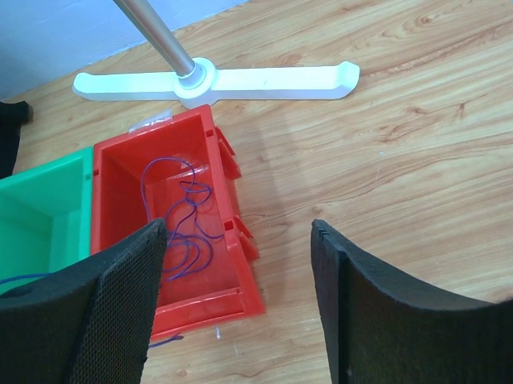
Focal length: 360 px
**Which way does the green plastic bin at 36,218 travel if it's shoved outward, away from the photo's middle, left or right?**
Left.

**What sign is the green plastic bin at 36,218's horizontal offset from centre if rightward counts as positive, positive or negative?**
Negative.

